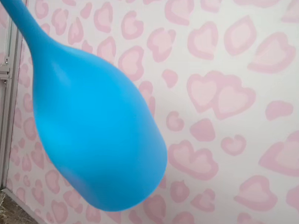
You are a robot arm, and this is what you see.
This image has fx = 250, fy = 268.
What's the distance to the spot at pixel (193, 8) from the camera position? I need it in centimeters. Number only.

53

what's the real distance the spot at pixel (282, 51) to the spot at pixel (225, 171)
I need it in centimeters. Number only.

21

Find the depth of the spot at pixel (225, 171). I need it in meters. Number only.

0.51

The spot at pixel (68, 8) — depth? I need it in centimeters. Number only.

65

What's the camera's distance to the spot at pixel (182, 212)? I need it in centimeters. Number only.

54

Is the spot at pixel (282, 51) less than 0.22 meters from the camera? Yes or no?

no

